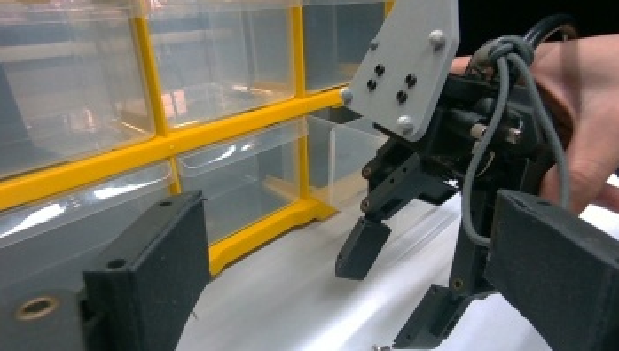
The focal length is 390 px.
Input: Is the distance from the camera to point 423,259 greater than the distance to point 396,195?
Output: Yes.
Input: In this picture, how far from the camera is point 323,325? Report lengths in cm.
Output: 25.6 centimetres.
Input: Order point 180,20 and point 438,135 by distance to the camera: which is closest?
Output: Point 438,135.
